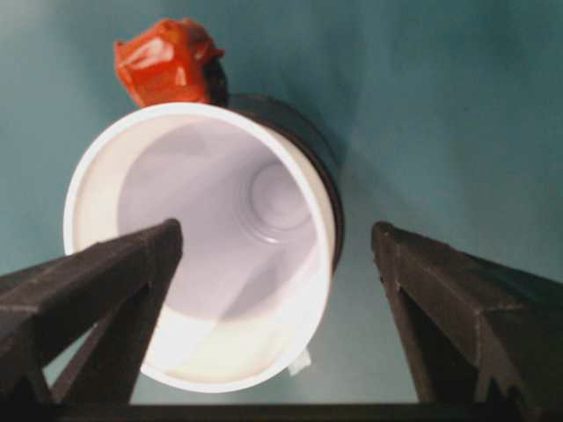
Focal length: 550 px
Question: Find the cup and give the pixel.
Answer: (203, 247)

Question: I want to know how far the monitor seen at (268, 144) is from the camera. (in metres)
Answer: not visible

